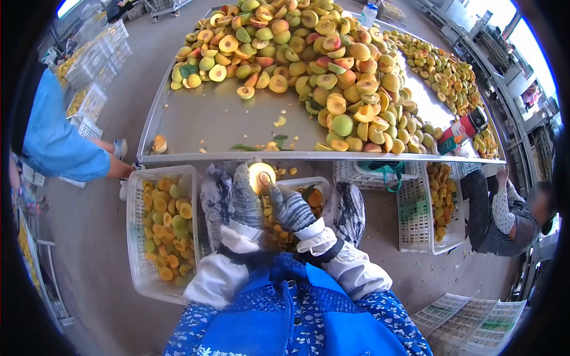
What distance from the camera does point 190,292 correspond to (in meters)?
0.246

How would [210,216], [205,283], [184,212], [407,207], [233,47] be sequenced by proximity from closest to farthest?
[205,283]
[210,216]
[233,47]
[184,212]
[407,207]

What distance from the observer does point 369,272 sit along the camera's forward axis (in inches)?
11.91

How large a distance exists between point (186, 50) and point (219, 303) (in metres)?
0.861

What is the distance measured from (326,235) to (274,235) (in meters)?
0.363

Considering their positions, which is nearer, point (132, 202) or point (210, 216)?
point (210, 216)

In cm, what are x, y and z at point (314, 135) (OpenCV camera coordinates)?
(8.4, -11.1, 56.2)

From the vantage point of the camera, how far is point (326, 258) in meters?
0.326

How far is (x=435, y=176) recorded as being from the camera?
30.66 inches

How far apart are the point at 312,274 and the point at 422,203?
80.4cm

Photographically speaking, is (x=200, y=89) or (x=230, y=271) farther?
(x=200, y=89)

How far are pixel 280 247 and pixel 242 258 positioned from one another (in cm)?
32.9

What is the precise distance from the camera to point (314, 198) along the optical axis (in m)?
0.672

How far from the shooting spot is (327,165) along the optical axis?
95.0 cm

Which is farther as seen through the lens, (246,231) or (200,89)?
(200,89)

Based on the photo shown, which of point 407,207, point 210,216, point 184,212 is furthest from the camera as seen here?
point 407,207

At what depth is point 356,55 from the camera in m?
0.449

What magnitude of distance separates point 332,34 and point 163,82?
65.1 cm

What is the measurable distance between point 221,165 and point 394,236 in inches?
37.80

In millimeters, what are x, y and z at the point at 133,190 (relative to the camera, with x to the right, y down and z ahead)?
(-721, 90, 623)

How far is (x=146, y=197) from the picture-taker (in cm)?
64.8

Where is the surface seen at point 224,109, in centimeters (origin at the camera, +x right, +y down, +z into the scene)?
(-21.3, -20.5, 56.1)

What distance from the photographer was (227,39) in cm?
49.3
